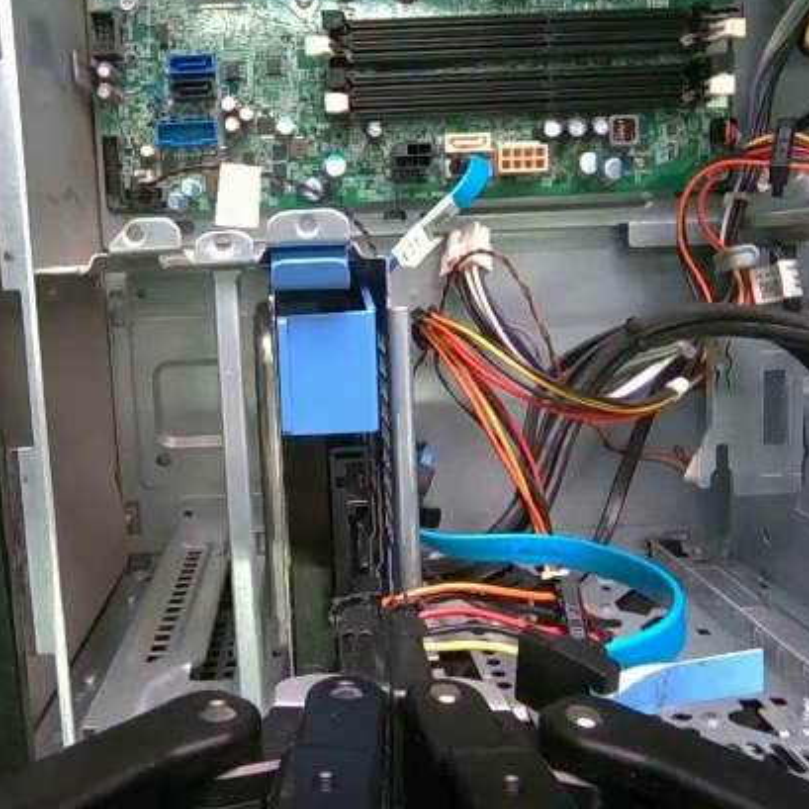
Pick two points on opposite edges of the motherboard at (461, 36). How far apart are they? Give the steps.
Physical span ≈ 24.4 cm
Edge pixels: (91, 36), (738, 36)
Span in pixels = 738 - 91 = 647 px
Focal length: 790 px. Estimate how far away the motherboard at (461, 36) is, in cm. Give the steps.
Distance = focal length * physical span / span in pixels = 790 * 24.4 / 647 = 29.8 cm
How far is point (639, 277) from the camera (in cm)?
32.6
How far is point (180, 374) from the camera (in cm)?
33.1
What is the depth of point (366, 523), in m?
0.181
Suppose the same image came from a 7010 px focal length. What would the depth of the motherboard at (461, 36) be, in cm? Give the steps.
Distance = focal length * physical span / span in pixels = 7010 * 24.4 / 647 = 264.4 cm
